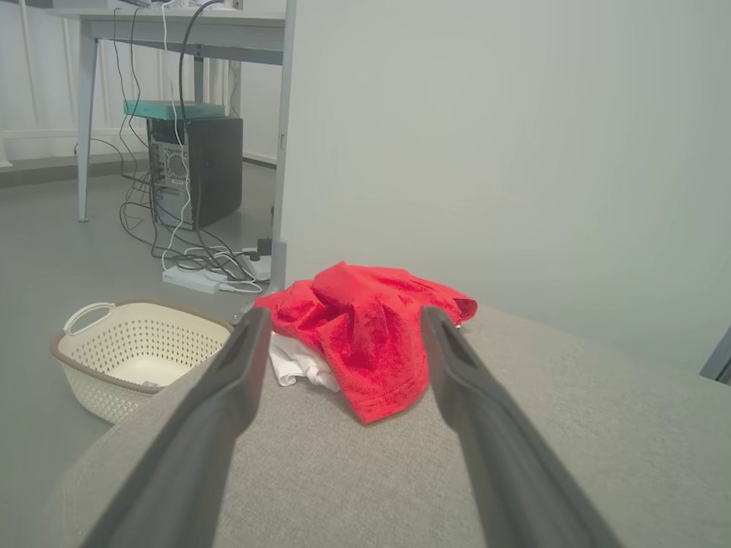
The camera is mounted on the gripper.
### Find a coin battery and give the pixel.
No coin battery in this image.

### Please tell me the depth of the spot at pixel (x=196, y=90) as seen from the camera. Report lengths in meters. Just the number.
1.814

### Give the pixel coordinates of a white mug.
No white mug visible.

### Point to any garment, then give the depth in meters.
(x=368, y=333), 0.310 metres

